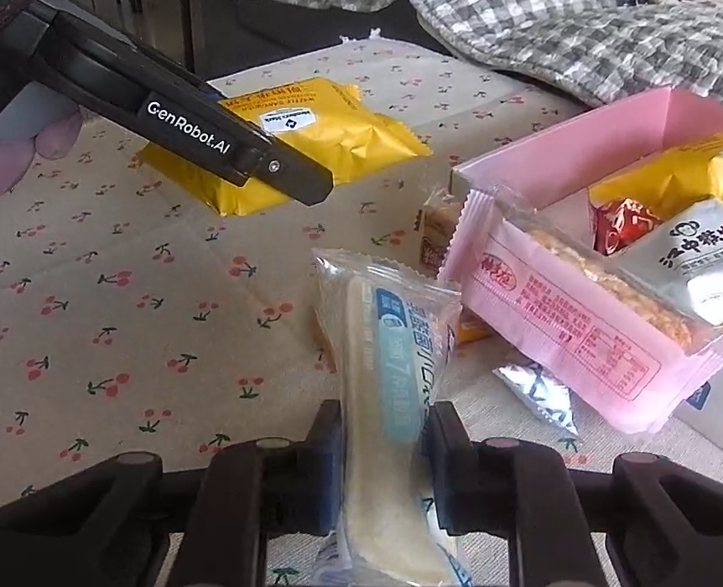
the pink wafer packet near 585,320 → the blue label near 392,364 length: 75 mm.
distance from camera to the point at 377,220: 331 mm.
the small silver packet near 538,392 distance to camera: 199 mm.
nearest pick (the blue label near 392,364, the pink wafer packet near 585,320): The blue label.
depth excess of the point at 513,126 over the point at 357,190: 62 mm.
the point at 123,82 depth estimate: 170 mm.
